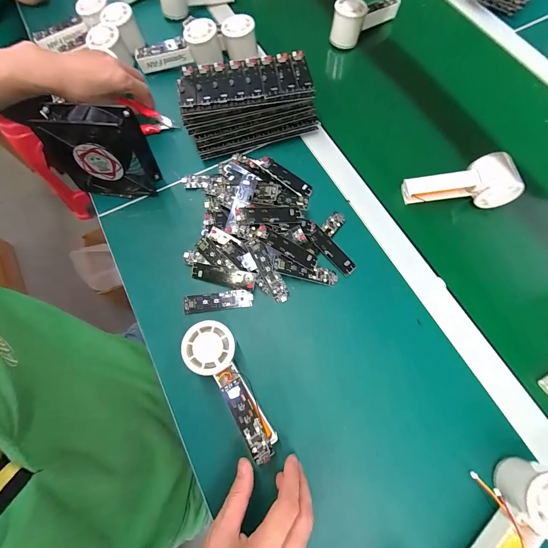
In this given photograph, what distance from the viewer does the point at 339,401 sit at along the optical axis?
40.0cm

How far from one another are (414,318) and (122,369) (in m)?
0.421

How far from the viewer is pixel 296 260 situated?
1.296 feet

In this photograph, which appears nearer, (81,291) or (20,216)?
(81,291)

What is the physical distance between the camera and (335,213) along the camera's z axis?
43.6cm

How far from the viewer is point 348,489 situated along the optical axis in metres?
0.351

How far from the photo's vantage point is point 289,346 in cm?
41.8

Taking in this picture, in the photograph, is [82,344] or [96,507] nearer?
[96,507]

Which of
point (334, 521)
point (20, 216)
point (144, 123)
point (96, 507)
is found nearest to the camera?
point (96, 507)

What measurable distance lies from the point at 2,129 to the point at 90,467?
3.923 feet

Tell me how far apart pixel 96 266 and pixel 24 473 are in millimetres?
855

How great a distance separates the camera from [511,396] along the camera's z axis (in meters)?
0.357

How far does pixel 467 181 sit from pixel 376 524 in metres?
0.457

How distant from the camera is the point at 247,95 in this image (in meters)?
0.430

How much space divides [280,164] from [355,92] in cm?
30.1

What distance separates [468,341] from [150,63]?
0.701 m

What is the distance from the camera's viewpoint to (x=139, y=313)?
429mm

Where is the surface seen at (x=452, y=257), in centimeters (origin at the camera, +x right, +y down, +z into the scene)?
(31.1, -2.8, 50.6)

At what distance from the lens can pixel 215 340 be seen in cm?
32.4

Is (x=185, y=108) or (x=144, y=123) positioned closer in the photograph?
(x=185, y=108)

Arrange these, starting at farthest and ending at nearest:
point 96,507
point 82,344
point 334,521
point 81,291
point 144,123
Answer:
point 81,291, point 144,123, point 82,344, point 334,521, point 96,507

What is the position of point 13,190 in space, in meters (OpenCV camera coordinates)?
(-1.387, -0.444, 1.551)

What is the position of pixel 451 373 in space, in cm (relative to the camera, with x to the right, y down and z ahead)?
(22.7, 12.8, 37.3)
